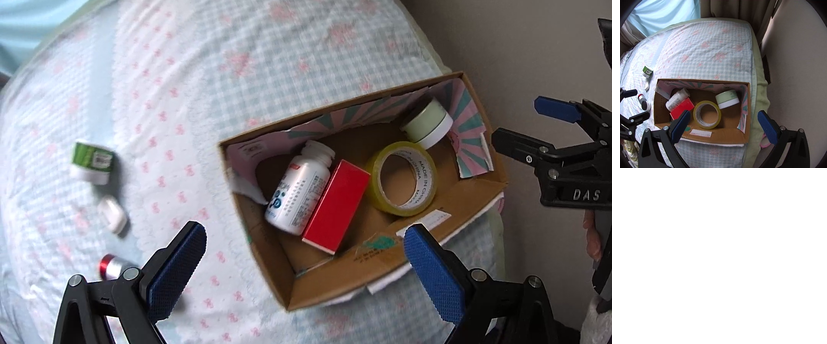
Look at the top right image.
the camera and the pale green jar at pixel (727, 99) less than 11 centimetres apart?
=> Nope
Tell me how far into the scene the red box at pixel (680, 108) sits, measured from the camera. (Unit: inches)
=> 9.7 inches
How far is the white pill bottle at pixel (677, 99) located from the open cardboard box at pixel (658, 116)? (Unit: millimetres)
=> 108 millimetres
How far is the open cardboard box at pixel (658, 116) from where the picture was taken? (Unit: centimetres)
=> 20.9 centimetres
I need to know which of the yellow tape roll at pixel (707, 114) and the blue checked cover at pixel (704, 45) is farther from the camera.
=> The blue checked cover
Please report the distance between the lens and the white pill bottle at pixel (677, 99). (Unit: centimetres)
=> 24.8 centimetres
